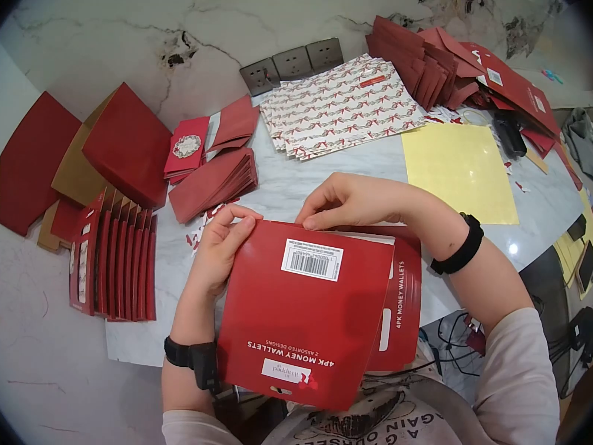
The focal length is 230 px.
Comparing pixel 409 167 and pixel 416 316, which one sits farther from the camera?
pixel 409 167

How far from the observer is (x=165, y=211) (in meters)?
0.449

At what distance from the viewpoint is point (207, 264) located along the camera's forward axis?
27.0cm

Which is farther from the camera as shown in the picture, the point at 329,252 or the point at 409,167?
the point at 409,167

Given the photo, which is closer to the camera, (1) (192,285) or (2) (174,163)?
(1) (192,285)

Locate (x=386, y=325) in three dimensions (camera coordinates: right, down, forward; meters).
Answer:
(0.117, 0.134, 0.259)

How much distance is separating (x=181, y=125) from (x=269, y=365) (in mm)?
566

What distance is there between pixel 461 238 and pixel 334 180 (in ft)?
0.525

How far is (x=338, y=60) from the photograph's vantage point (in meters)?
0.471

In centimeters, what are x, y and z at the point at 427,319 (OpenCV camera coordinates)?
(17.3, 12.9, 24.5)

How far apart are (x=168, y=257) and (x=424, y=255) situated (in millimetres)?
449

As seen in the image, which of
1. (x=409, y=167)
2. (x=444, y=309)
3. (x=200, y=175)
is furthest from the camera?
(x=200, y=175)

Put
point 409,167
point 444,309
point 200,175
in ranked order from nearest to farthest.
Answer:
point 444,309 → point 409,167 → point 200,175

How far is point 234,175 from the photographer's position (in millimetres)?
382

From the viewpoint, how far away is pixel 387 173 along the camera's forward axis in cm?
34.2

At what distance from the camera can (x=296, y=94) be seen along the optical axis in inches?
18.24

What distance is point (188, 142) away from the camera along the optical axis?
47.0 cm

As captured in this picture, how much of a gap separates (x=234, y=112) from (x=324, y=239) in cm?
43.3

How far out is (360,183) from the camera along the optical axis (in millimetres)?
235

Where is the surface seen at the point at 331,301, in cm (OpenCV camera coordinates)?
(4.3, 9.4, 26.0)

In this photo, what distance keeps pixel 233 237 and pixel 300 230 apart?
0.085 meters

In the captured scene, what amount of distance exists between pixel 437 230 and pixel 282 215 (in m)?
0.237

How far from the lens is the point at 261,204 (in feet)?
1.263
